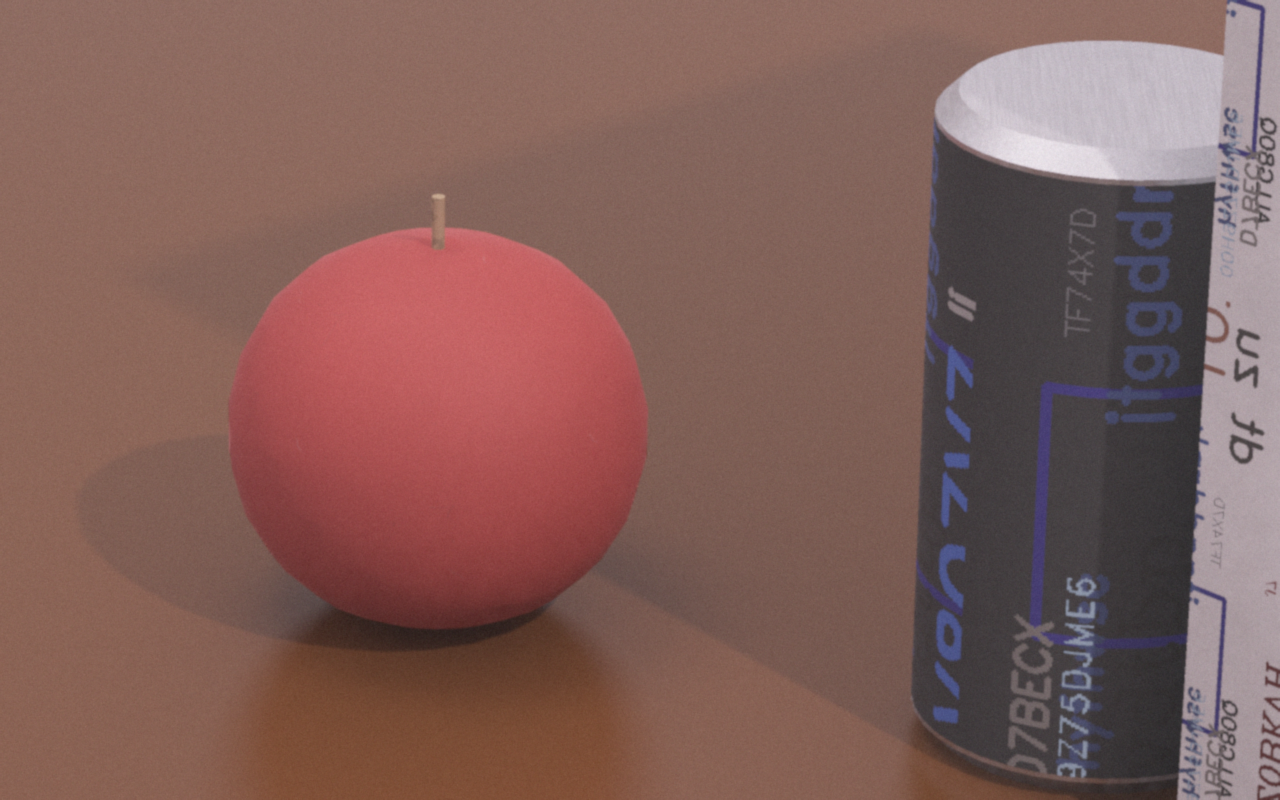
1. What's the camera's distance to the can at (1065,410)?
about 35.4in
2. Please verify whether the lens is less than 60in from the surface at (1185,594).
yes
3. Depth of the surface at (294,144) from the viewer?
about 48.8in
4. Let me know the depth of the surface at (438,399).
about 37.3in
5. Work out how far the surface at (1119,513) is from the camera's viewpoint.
about 35.6in
